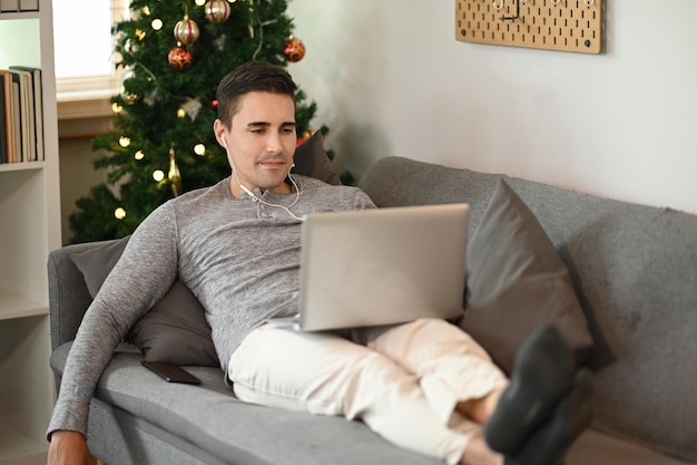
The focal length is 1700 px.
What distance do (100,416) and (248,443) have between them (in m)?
0.85

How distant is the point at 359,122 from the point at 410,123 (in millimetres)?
380

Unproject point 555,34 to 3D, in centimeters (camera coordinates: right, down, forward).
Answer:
(53, -51, 439)

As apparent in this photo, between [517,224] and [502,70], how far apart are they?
1.08m

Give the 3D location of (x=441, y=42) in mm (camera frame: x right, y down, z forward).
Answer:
(278, -565, 5069)

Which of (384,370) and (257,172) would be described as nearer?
(384,370)

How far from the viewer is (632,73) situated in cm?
411

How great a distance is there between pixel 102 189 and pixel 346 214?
2.33m

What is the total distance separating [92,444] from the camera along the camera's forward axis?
412 cm

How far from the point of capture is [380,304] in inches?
137

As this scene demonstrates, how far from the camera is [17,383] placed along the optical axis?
5318 millimetres

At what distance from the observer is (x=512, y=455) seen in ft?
9.14

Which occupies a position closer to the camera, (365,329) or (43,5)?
(365,329)

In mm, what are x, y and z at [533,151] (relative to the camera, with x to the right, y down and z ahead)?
(505, -222, 4624)

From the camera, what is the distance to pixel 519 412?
2713mm

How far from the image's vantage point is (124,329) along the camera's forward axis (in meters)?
4.06

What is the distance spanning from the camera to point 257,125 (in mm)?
4233

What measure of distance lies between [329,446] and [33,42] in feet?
7.03

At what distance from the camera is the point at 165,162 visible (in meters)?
5.21

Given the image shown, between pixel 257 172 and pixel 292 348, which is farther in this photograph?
pixel 257 172

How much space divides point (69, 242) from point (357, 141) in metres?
1.07
